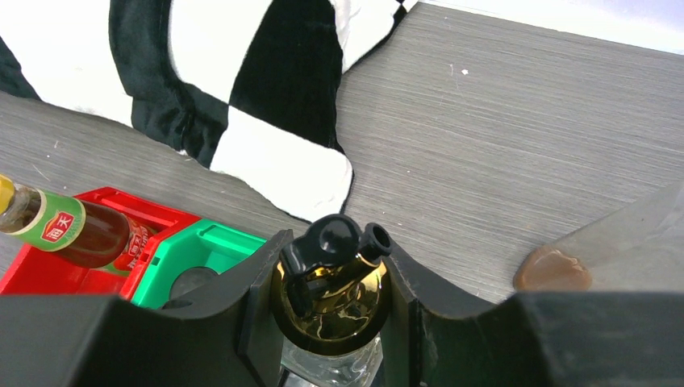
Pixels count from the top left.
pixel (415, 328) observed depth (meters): 0.07
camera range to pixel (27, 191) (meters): 0.22
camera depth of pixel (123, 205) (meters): 0.35
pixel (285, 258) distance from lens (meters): 0.11
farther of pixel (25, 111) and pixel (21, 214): pixel (25, 111)
